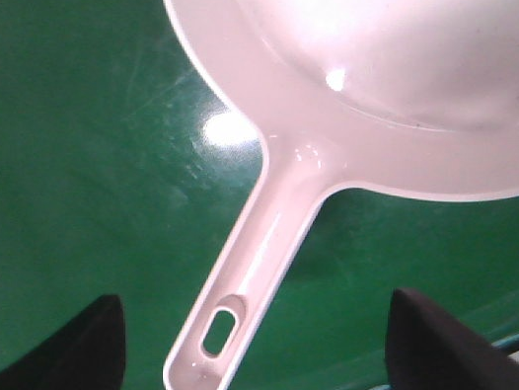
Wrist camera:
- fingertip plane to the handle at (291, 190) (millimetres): 92
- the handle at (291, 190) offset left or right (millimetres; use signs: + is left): -16
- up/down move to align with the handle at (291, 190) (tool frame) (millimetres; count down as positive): -1
